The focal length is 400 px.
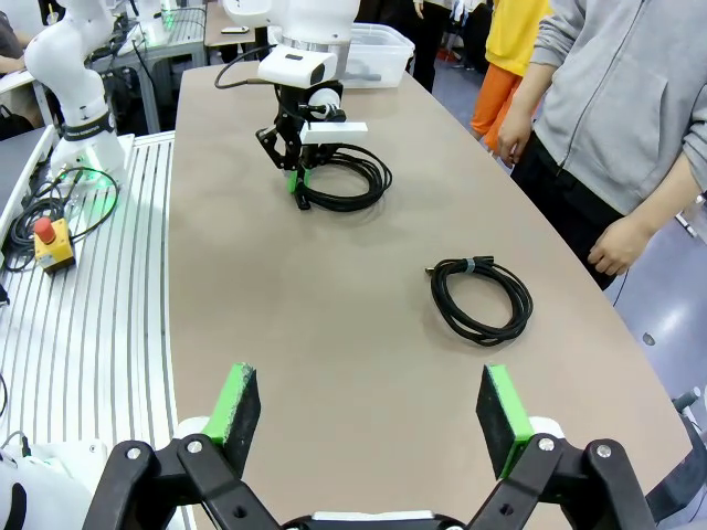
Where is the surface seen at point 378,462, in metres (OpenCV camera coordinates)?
(0.021, 0.181, 0.356)

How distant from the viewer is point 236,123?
733 mm

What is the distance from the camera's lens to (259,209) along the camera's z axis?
0.57 m

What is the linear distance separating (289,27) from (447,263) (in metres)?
0.36

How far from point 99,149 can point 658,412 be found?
1159mm

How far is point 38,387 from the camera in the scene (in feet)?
1.57

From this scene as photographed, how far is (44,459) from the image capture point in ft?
1.28

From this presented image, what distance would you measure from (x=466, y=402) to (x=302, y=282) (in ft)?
0.79

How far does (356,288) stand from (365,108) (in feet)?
1.62

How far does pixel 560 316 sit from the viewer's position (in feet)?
1.63

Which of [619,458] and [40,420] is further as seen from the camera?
[40,420]

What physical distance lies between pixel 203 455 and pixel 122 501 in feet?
0.09

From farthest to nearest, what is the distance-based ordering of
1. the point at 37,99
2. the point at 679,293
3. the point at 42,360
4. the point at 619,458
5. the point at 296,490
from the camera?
1. the point at 679,293
2. the point at 37,99
3. the point at 42,360
4. the point at 296,490
5. the point at 619,458

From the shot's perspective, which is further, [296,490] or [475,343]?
[475,343]

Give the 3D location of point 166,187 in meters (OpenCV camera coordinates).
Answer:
(-0.425, -0.195, 0.814)

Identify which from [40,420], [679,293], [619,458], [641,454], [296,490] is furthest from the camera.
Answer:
[679,293]

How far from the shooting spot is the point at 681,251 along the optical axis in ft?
7.04

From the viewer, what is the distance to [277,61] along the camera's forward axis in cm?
42.3

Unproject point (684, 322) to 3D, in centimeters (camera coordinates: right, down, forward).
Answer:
(185.0, 27.5, 170.4)

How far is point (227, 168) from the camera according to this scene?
0.63m

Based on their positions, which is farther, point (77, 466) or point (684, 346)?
point (684, 346)

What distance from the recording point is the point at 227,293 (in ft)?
1.53

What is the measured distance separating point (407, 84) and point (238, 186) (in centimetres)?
58.2
